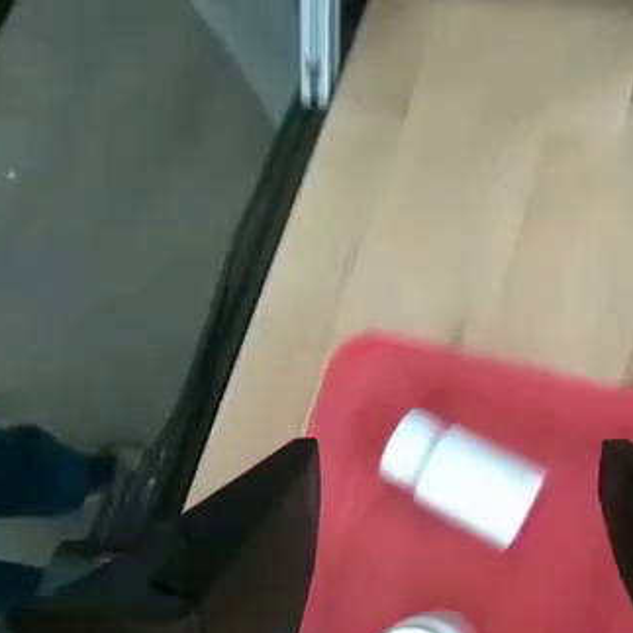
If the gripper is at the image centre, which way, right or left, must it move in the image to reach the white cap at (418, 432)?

right

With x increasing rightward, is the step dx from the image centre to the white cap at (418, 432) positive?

yes

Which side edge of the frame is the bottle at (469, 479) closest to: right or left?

right

